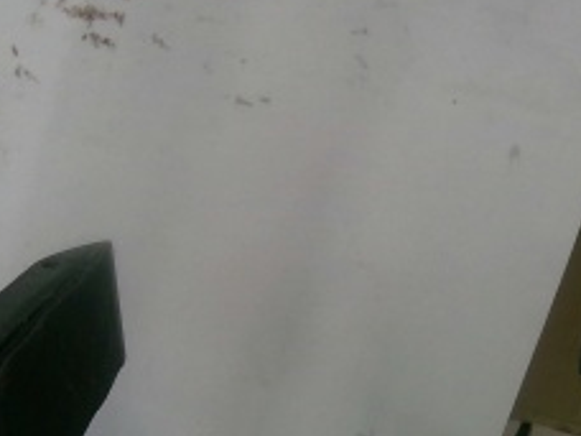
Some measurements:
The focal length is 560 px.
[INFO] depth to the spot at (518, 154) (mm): 252
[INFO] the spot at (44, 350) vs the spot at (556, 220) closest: spot at (44, 350)
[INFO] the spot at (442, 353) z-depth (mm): 259
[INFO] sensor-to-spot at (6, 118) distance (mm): 252
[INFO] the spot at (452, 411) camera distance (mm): 262
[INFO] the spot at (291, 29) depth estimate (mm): 248
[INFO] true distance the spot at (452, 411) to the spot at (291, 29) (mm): 193
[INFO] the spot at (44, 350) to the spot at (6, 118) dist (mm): 216
